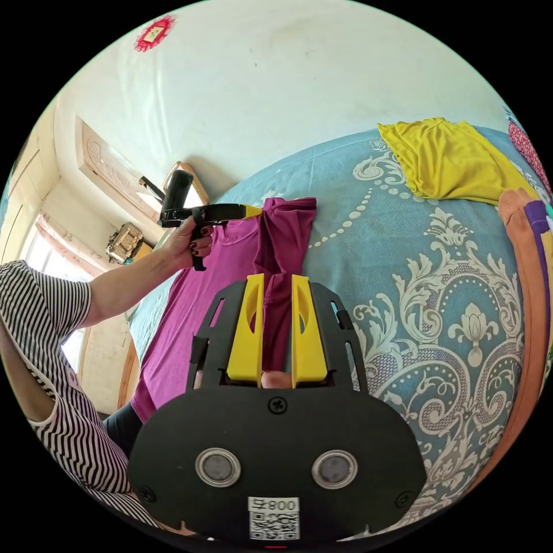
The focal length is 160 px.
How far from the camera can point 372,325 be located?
138 millimetres

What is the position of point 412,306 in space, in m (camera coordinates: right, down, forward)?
(0.129, 0.025, 0.122)

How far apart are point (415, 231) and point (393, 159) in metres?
0.219

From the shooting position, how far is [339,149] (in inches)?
13.94

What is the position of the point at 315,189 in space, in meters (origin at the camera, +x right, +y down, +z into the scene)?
(0.082, -0.198, 0.313)

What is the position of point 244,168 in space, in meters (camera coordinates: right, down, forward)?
(-0.164, -0.544, 0.662)

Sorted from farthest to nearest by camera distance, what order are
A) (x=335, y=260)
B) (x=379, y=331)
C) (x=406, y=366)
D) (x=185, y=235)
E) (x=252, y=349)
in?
(x=185, y=235) > (x=335, y=260) > (x=379, y=331) > (x=406, y=366) > (x=252, y=349)

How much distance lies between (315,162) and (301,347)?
49.5 centimetres

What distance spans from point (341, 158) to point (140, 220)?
2377 mm

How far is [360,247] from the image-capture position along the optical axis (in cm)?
18.8

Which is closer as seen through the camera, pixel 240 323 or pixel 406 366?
pixel 240 323

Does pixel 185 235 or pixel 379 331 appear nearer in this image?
pixel 379 331

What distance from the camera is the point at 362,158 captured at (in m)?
0.281

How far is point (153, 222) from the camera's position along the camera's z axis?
161.7cm

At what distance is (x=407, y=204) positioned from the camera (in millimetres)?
170

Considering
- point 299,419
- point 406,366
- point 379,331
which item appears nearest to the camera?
point 299,419

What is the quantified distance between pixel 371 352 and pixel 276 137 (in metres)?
0.737

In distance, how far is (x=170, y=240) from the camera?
0.775 feet

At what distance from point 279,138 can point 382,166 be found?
467 millimetres

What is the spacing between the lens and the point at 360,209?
21.7cm

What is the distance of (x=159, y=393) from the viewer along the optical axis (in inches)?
10.41

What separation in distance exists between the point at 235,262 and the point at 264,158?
55.8cm

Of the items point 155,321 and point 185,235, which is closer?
point 185,235
